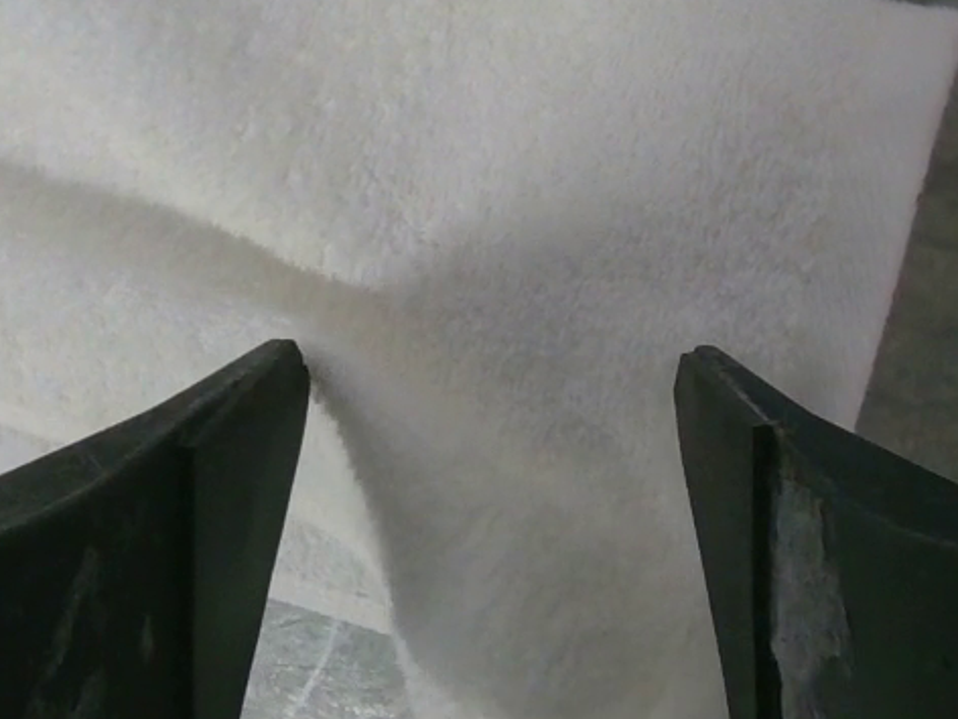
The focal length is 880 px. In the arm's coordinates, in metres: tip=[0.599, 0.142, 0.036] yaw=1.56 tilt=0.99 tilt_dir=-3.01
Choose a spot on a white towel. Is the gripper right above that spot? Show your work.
White towel: pixel (122, 104)
Going straight down, the gripper lands at: (515, 362)
Offset right in the picture ≈ -0.086 m
Offset up in the picture ≈ 0.054 m
Picture right, in the arm's axes = (cos(yaw), sin(yaw)) = (cos(1.56), sin(1.56)) = (0.011, 1.000)
Picture up, in the arm's axes = (-sin(yaw), cos(yaw)) = (-1.000, 0.011)
Move = offset right × picture right + offset up × picture up = -0.086 × (0.011, 1.000) + 0.054 × (-1.000, 0.011) = (-0.055, -0.085) m
Target = tip + move = (0.599, 0.142) + (-0.055, -0.085) = (0.544, 0.057) m
Length of the move = √((-0.055)² + (-0.085)²) = 0.101 m
Lined up (within 0.02 m)? 0.101 ≥ 0.02, so no
